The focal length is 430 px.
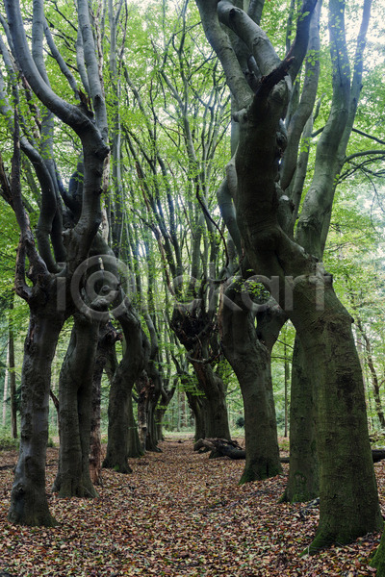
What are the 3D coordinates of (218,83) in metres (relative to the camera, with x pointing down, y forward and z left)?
(-6.25, 12.95, -0.78)

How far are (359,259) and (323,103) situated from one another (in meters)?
13.9

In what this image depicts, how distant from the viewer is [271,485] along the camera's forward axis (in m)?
8.16

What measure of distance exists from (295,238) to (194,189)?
8.84 m

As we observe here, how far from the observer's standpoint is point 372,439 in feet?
42.6

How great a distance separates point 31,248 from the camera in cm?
608

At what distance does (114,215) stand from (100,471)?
273 inches

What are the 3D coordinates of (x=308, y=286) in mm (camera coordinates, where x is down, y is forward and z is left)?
(-27, 4738, -1291)

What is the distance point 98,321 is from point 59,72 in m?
7.93

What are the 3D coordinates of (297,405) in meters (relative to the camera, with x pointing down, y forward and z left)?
(1.80, 6.56, -1.62)

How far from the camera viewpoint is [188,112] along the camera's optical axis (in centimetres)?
1412

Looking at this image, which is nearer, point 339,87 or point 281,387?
point 339,87

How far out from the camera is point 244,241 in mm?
5141

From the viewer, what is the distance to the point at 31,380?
19.9 feet

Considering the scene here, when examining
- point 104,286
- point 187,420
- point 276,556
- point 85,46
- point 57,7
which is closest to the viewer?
point 276,556

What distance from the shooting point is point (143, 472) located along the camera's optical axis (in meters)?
13.3

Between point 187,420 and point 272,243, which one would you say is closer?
point 272,243

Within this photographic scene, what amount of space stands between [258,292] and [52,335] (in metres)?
4.43

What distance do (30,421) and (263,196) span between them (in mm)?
4430

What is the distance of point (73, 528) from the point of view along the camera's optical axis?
19.6 feet

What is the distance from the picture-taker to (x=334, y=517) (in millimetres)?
4168

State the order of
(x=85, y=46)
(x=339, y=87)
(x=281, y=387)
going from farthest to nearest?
(x=281, y=387)
(x=85, y=46)
(x=339, y=87)

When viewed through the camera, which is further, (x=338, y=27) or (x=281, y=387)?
(x=281, y=387)
